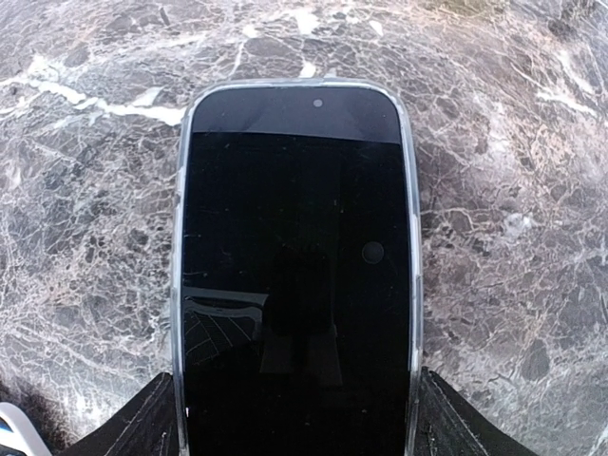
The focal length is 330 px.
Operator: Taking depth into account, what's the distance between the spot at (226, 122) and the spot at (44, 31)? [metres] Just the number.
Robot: 0.153
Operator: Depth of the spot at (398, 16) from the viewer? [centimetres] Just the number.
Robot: 12.2
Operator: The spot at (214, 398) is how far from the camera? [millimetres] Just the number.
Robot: 89
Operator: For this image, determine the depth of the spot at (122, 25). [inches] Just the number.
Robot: 4.9
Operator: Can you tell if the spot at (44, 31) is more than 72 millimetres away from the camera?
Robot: Yes.
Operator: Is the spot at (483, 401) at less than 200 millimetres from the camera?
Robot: Yes.
